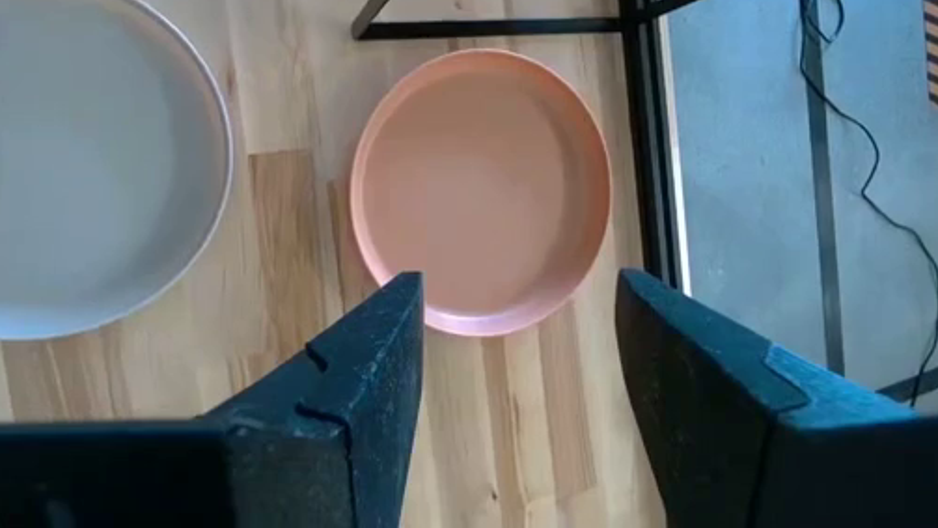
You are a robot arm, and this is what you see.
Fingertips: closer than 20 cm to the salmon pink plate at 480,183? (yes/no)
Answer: No.
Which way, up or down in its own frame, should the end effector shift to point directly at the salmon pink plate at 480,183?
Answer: Down.
